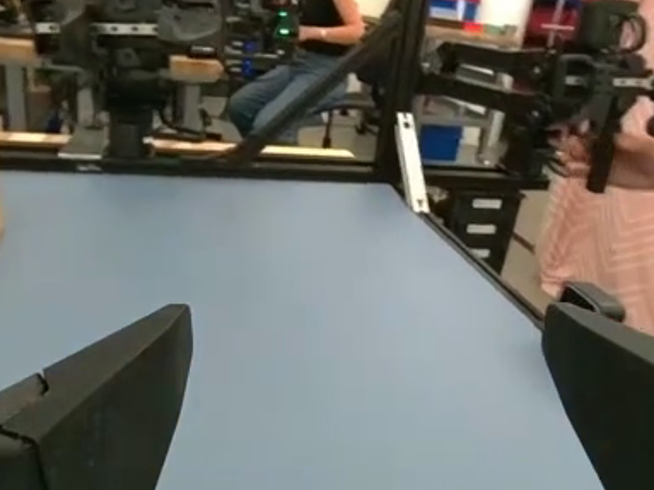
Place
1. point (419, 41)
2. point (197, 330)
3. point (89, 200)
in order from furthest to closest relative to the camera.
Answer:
point (419, 41) > point (89, 200) > point (197, 330)

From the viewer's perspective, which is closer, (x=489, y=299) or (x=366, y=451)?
(x=366, y=451)

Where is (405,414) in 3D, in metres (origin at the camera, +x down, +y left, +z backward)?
(0.103, -0.048, -0.340)

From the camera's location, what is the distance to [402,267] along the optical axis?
538 millimetres

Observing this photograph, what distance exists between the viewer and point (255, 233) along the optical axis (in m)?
0.568

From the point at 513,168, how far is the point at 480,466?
0.667m

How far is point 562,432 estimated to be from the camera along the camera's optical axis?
34.3cm

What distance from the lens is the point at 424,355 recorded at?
1.316 ft

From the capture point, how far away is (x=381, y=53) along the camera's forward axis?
747 mm

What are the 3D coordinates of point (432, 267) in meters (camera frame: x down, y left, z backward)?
(0.021, -0.103, -0.547)

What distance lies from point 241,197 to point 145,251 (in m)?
0.186

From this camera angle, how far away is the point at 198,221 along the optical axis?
578mm

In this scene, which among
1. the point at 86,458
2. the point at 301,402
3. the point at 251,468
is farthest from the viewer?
the point at 301,402

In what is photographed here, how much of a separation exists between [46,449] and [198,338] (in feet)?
1.085

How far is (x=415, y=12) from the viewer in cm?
69.8

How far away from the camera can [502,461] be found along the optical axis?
312 millimetres

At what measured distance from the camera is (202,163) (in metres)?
0.746

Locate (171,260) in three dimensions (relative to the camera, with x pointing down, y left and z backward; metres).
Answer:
(0.013, 0.138, -0.490)

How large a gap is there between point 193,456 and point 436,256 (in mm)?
351

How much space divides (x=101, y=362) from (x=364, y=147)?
778 mm

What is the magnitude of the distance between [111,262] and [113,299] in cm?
6.7

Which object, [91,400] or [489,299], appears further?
[489,299]

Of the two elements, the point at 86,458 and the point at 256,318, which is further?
the point at 256,318
